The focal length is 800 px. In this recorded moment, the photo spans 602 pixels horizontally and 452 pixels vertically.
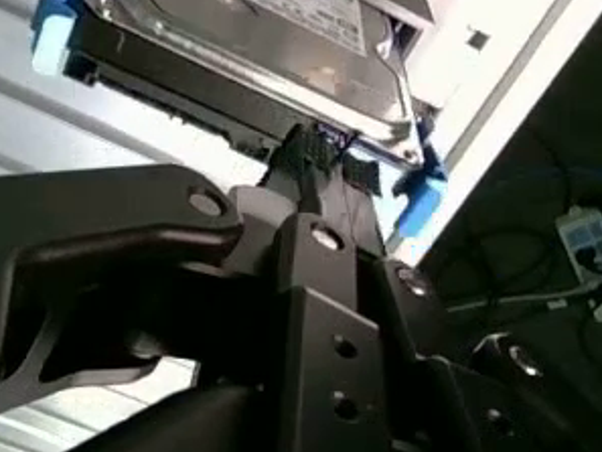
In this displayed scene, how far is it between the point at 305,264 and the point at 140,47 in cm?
11.2

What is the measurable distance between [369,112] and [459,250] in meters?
1.22

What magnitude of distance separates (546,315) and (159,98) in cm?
135.9

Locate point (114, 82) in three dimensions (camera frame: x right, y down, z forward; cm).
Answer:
(-4.9, -3.8, 21.0)

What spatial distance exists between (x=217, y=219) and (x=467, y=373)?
3.9 cm

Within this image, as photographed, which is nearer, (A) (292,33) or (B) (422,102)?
(A) (292,33)

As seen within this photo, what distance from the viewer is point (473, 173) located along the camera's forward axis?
398 mm

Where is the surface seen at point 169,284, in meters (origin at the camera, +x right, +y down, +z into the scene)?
(-0.018, 0.008, 0.107)

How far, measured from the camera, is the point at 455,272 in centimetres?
144.2

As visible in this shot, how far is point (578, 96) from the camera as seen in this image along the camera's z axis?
4.112ft

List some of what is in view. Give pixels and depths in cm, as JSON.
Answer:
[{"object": "disk", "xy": [232, 13], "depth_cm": 23.3}]

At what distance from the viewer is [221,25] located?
222 mm

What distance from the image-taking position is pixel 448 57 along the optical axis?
0.37m

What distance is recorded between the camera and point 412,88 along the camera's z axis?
375 mm

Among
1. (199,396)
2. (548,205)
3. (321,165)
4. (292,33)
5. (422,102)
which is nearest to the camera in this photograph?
(199,396)

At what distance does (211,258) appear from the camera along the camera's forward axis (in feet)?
0.36

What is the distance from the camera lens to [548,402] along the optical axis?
0.11m

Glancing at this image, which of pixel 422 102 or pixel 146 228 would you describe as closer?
pixel 146 228
